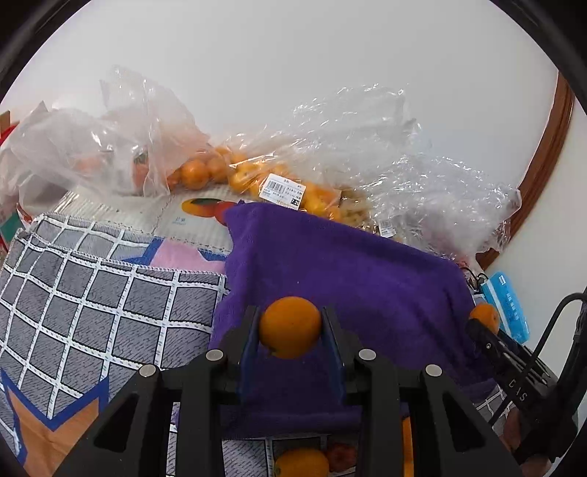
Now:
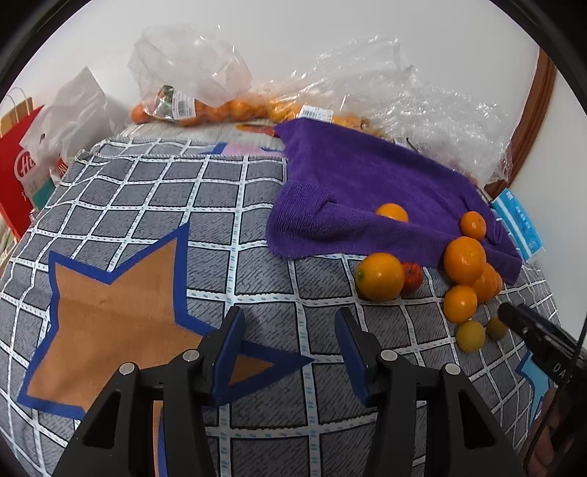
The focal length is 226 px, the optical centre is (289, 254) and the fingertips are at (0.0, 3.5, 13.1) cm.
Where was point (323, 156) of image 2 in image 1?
[278, 261]
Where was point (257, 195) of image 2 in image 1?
[176, 354]
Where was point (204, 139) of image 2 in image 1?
[139, 230]
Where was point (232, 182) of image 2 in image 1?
[153, 321]
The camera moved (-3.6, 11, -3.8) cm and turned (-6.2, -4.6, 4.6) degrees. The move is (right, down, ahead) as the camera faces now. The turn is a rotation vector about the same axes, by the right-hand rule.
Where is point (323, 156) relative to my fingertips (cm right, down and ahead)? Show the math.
Match in image 1: (278, 261)
Lens distortion: too large to triangulate
Depth by eye ~ 24.7 cm
Right of the camera ~ 3.9 cm
Down from the camera ~ -11.7 cm
Offset = (right, down, depth) - fingertips = (3.9, -11.7, 24.7) - (0.0, 3.5, 13.1) = (3.9, -15.2, 11.6) cm
Would closing now pinch that exact spot? no
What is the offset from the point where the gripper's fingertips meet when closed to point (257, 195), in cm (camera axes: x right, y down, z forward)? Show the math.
Match in image 1: (176, 354)
Lens distortion: too large to triangulate
Depth by eye ~ 18.5 cm
Right of the camera ~ -2.7 cm
Down from the camera ~ -5.0 cm
Offset = (right, down, depth) - fingertips = (-2.7, -5.0, 18.5) - (0.0, 3.5, 13.1) = (-2.7, -8.5, 5.4) cm
Would closing now pinch that exact spot? no
